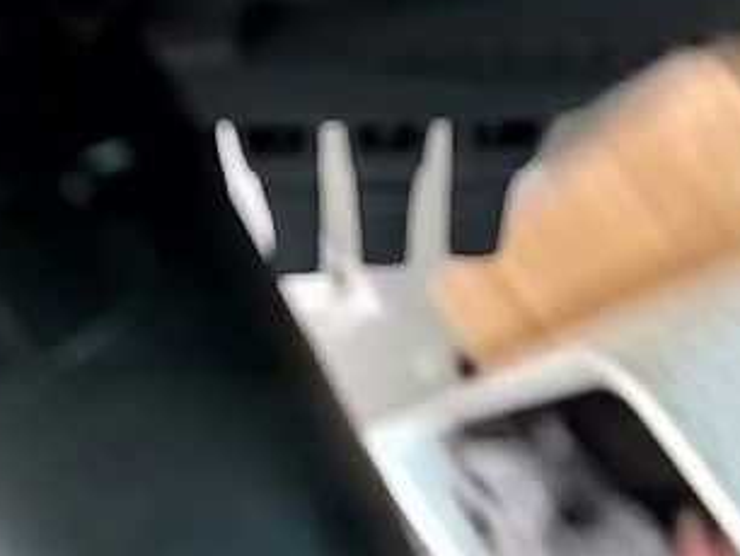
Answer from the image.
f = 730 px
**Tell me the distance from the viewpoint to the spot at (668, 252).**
43.9 cm

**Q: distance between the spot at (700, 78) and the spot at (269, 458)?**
36.8 cm

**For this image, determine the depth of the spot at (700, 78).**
37.1 cm

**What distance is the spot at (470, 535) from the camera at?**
60.3 cm

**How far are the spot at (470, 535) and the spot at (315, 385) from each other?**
56.8 cm

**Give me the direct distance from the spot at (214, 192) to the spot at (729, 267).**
39.1 cm

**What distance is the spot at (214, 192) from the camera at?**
7.0 cm

